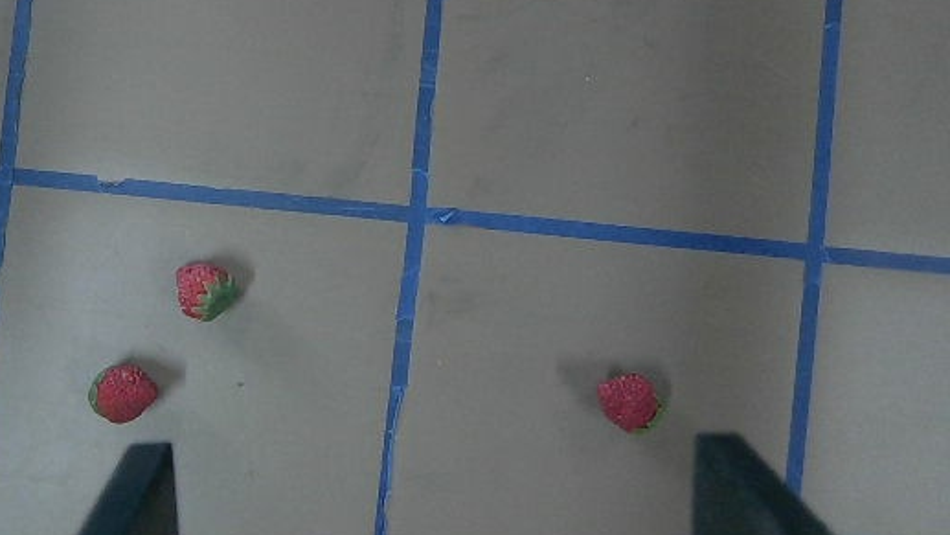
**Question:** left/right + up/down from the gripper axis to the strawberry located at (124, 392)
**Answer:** Left 0.150 meters / down 0.110 meters.

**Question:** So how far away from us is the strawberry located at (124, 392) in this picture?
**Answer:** 0.478 meters.

